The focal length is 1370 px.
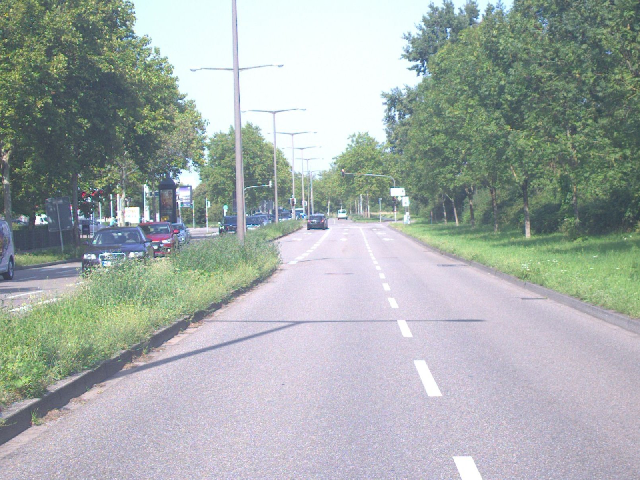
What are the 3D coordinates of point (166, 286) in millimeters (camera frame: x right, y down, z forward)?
(-2427, 733, 21713)

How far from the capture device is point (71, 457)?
877cm

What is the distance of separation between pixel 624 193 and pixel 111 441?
4939 cm

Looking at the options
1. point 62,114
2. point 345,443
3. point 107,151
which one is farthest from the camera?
point 107,151

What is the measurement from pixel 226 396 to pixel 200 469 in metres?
3.43

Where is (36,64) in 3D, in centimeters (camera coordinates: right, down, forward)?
(-1136, -697, 5484)

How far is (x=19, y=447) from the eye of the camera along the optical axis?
928cm

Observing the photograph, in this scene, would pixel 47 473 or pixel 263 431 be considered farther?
pixel 263 431

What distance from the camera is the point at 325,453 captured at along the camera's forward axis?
9.11 m

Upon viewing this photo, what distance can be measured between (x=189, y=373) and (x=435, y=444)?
4725mm

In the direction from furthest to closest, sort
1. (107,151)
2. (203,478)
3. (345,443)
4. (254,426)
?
(107,151), (254,426), (345,443), (203,478)

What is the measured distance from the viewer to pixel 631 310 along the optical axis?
20.0 meters

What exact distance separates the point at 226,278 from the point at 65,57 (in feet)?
116

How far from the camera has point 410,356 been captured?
15.3 metres

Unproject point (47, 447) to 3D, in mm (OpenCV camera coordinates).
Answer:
(-1841, 1389, 9271)

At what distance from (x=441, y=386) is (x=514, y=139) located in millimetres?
36823

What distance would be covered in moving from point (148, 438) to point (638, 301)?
40.0 feet

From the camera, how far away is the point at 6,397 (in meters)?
9.98

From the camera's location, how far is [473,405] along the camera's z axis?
445 inches

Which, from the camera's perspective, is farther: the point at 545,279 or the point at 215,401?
the point at 545,279

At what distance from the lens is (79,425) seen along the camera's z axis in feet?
33.6

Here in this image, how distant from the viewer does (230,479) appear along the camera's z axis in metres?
8.18

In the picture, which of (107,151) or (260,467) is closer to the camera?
(260,467)
